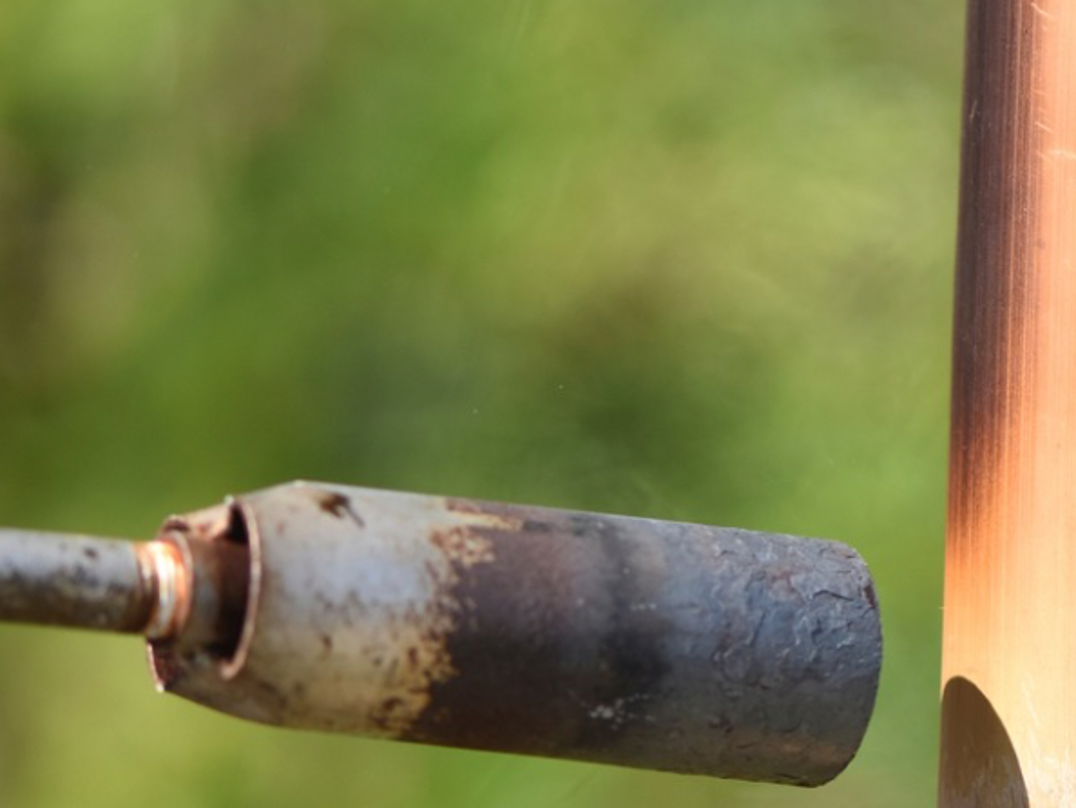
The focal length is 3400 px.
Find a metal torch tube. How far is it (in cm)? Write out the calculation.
Pixel: (526, 633)
Edges: (198, 600), (877, 667)
Size in pixels = sqrt((877 - 198)^2 + (667 - 600)^2) = 682 px
Actual size ≈ 11.8 cm
Depth = focal length * actual size / size in pixels = 3400 * 11.8 / 682 = 58.8 cm
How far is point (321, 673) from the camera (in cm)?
57.2
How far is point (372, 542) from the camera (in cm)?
57.7
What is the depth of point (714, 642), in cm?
59.7
